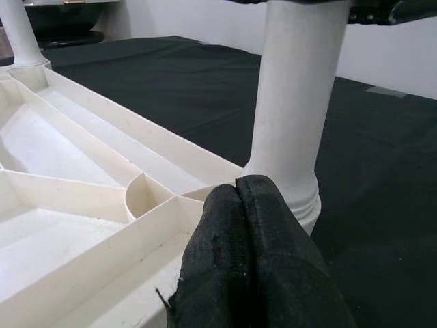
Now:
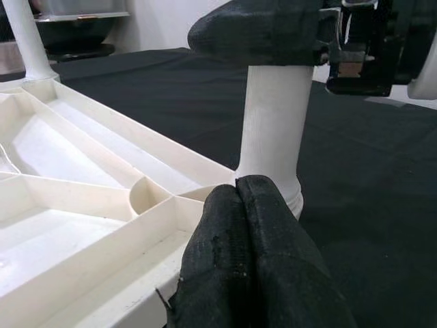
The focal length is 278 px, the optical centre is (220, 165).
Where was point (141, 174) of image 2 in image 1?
[139, 171]
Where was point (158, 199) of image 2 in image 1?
[159, 199]
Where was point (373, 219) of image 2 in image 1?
[387, 216]
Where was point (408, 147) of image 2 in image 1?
[414, 139]
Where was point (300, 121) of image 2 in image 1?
[319, 111]
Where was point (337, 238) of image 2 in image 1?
[350, 237]
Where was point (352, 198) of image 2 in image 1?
[363, 193]
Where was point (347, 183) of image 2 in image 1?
[355, 177]
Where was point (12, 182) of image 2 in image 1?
out of view
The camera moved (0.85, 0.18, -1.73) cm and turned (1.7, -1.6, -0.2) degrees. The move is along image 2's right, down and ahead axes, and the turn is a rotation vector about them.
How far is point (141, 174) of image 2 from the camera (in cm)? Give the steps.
Same point in image 1: (139, 171)
Lens distortion: small
Without the rotation = (139, 171) rotated by (-1.7, 1.6, 0.2) degrees = (147, 179)
Parallax in x = 147 − 141 = 6 px, too small to triangulate
Estimated depth ≈ 20.1 cm
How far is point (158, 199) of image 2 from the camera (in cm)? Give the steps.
Same point in image 1: (159, 199)
Lens distortion: small
Without the rotation = (159, 199) rotated by (-1.7, 1.6, 0.2) degrees = (167, 207)
Parallax in x = 167 − 158 = 9 px, too small to triangulate
Estimated depth ≈ 18.8 cm
